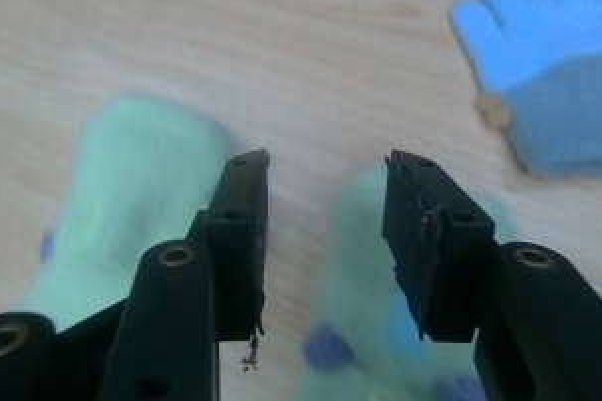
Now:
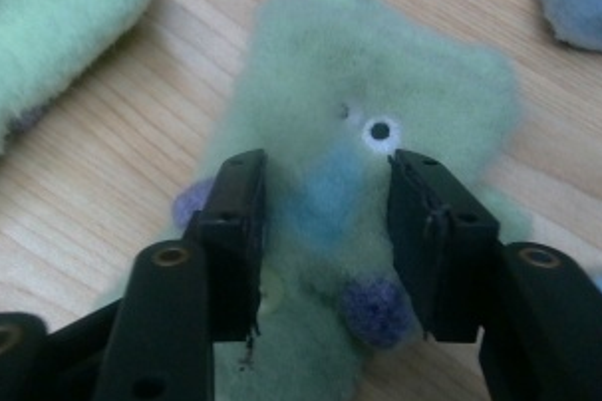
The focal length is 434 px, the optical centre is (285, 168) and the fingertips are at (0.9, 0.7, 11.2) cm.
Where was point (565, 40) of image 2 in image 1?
[536, 173]
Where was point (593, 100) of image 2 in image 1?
[565, 209]
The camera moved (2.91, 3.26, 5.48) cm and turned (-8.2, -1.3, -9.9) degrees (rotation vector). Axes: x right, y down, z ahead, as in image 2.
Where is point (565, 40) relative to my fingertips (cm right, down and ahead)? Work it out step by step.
In image 1: (536, 173)
Lens distortion: small
Corrected for the turn = (536, 173) rotated by (8.2, 1.3, 9.9) degrees = (550, 155)
Shift in y = 155 - 40 = 115 px
Pixels from centre = 155 - 168 = -13 px
Depth = (focal length * move down - pixels from centre * move ahead) / shift = (434 * 3.26 - (-13) * 5.48) / 115 = (1414.84 - (-71.24)) / 115 = 1486.08 / 115 = 12.9 cm
Right of the camera = (x - centre x) * depth / focal length = (565 - 285) * 12.9 / 434 = 8.3 cm
Down from the camera = (y - centre y) * depth / focal length = (40 - 168) * 12.9 / 434 = -3.8 cm
Offset = (right, down, depth) - fingertips = (8.3, -3.8, 12.9) - (0.9, 0.7, 11.2) = (7.4, -4.5, 1.7) cm
Between the fingers? no
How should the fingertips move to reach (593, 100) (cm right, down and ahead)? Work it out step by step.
In image 1: (565, 209)
Lens distortion: small
Corrected for the turn = (565, 209) rotated by (8.2, 1.3, 9.9) degrees = (570, 196)
Shift in y = 196 - 100 = 96 px
Pixels from centre = 196 - 168 = 28 px
Depth = (focal length * move down - pixels from centre * move ahead) / shift = (434 * 3.26 - 28 * 5.48) / 96 = (1414.84 - 153.44) / 96 = 1261.4 / 96 = 13.1 cm
Right of the camera = (x - centre x) * depth / focal length = (593 - 285) * 13.1 / 434 = 9.3 cm
Down from the camera = (y - centre y) * depth / focal length = (100 - 168) * 13.1 / 434 = -2.1 cm
Offset = (right, down, depth) - fingertips = (9.3, -2.1, 13.1) - (0.9, 0.7, 11.2) = (8.4, -2.8, 1.9) cm
Between the fingers? no
